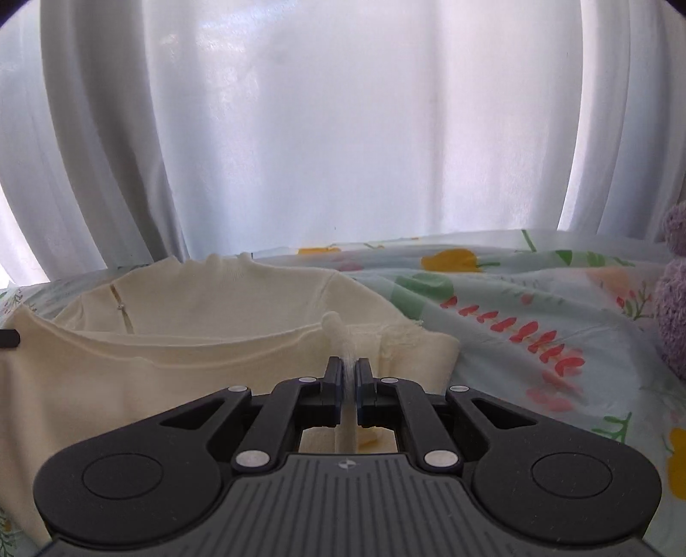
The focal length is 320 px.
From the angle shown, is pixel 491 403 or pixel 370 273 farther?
pixel 370 273

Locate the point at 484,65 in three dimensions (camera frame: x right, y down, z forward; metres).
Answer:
(0.136, -0.226, 0.240)

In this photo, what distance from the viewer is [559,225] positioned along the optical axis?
349 millimetres

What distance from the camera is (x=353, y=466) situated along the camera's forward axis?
0.055 m

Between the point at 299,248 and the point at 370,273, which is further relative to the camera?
the point at 299,248

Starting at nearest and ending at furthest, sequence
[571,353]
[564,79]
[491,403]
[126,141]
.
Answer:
[491,403], [571,353], [564,79], [126,141]

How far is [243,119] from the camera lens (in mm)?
294

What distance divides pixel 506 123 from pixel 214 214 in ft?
1.176

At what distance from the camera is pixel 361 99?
282 millimetres

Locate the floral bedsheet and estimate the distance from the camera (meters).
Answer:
(536, 321), 0.222 meters

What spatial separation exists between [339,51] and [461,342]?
0.285 meters

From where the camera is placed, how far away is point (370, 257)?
348 millimetres

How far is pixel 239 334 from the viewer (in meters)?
0.255

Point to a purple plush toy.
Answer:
(673, 291)

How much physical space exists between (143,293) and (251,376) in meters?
0.225

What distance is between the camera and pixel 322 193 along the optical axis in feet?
1.185

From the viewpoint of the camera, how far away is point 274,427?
0.068m

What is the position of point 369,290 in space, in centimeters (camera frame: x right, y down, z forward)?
(1.9, -0.1, 27.1)

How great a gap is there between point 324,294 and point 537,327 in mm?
179
